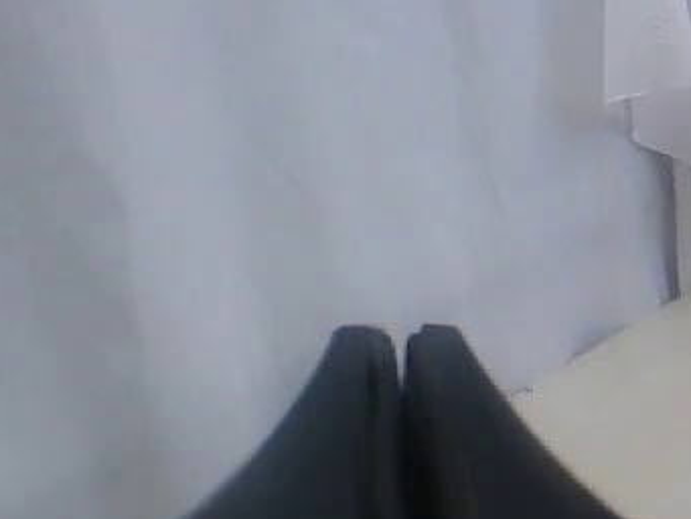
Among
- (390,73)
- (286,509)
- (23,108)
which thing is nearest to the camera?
(286,509)

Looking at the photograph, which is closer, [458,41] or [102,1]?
[102,1]

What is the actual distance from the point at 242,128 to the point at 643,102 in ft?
1.719

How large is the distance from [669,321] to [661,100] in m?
0.237

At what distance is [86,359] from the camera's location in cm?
67.1

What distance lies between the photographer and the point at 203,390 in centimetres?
73.1

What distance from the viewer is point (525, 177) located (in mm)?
934

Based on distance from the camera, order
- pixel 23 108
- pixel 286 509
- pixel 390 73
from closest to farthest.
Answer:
pixel 286 509, pixel 23 108, pixel 390 73

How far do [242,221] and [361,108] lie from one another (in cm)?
13.9

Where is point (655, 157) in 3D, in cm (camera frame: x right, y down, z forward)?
(34.1, -11.2, 107.6)

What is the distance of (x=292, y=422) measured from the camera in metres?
0.092

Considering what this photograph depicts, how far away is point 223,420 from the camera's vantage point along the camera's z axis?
0.749 metres

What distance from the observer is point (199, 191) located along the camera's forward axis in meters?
0.696

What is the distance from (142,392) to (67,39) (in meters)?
0.242

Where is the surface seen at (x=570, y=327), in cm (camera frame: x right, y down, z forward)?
(23.0, 6.9, 101.5)

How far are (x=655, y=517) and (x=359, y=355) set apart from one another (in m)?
0.685

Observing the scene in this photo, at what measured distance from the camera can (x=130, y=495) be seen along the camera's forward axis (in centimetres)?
72.0

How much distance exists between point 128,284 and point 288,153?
0.502 ft

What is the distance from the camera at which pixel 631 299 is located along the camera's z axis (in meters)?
1.085

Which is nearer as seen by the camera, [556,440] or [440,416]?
[440,416]

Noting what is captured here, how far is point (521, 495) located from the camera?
0.258ft

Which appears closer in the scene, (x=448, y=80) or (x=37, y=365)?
(x=37, y=365)

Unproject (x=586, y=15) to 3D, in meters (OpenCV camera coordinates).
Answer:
(0.237, -0.240, 0.954)
